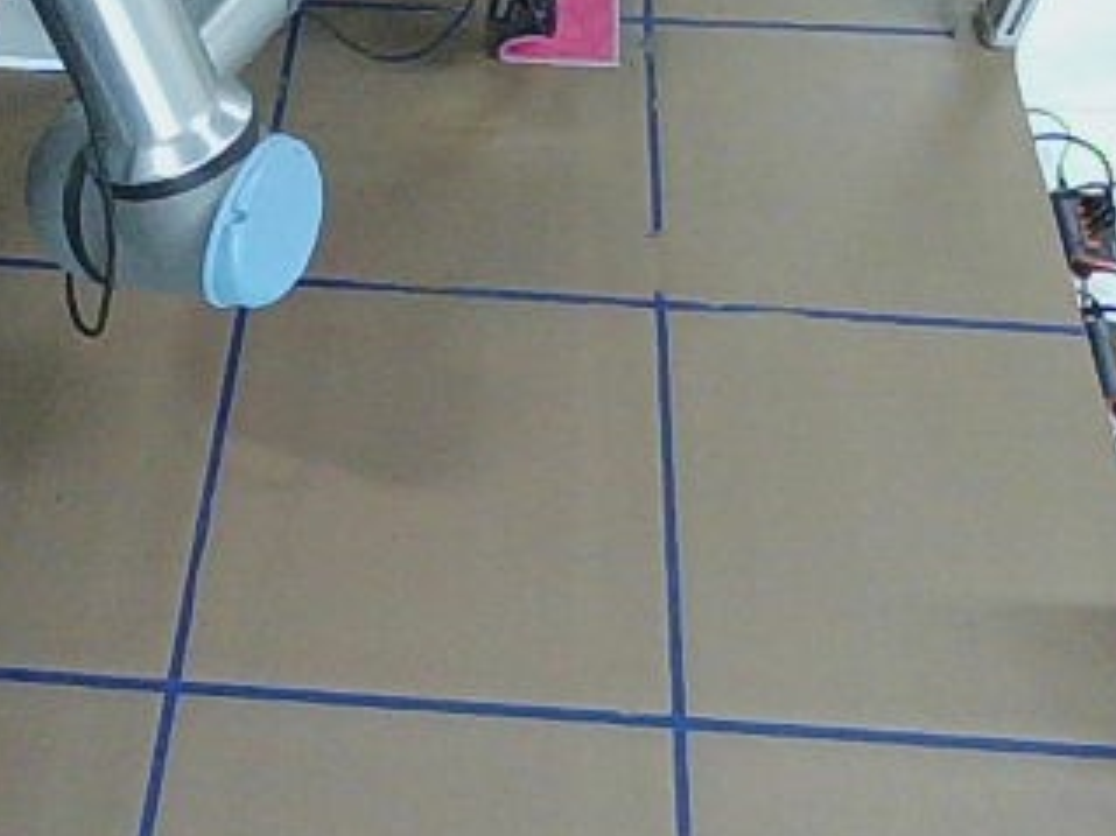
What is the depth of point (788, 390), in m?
1.187
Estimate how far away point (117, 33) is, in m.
0.764
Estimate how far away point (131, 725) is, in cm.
100.5
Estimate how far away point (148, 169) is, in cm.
80.4
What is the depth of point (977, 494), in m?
1.122
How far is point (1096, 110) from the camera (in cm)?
153.3
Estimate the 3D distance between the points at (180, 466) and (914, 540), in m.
0.635
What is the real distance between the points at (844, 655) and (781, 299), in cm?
35.8
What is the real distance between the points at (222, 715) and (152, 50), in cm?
52.6
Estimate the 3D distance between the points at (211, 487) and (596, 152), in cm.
54.0
